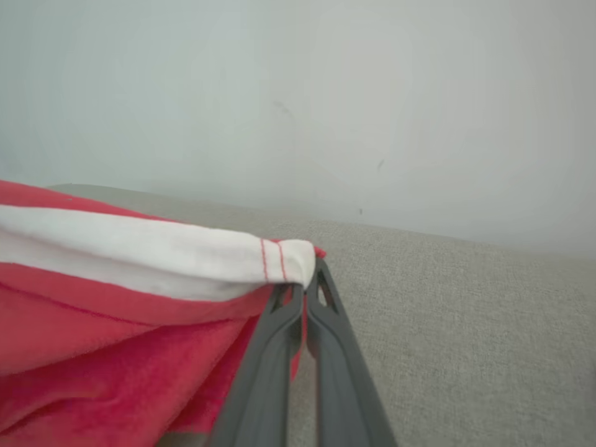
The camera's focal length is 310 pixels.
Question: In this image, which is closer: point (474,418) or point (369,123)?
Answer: point (474,418)

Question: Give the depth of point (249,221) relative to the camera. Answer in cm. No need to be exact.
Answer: 35

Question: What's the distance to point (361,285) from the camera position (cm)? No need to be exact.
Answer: 25

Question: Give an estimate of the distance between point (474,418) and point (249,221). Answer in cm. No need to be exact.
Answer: 27

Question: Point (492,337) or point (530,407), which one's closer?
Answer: point (530,407)

